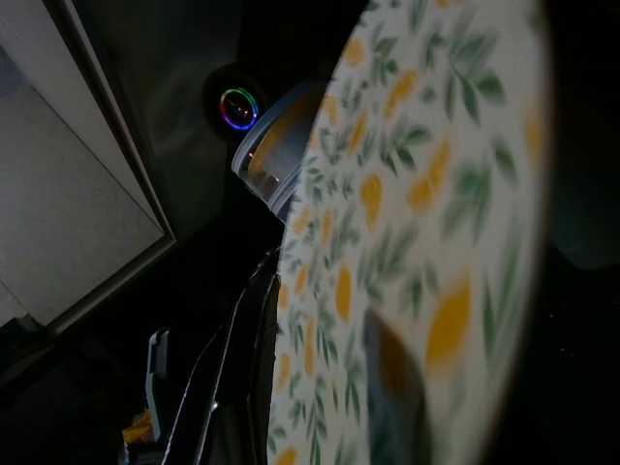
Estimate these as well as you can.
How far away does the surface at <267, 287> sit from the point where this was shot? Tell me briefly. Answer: Around 9.5 centimetres.
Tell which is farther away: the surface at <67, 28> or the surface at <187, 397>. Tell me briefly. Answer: That would be the surface at <67, 28>.
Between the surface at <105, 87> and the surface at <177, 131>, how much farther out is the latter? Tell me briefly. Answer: The gap is 21.9 centimetres.
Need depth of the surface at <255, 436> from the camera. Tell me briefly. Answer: It's 6.8 centimetres away.
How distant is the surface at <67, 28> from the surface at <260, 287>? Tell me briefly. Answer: Roughly 39.0 centimetres in a straight line.
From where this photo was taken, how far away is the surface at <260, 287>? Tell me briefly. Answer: The surface at <260, 287> sits about 9.6 centimetres away.
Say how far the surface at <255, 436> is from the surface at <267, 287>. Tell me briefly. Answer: Estimated: 3.5 centimetres.
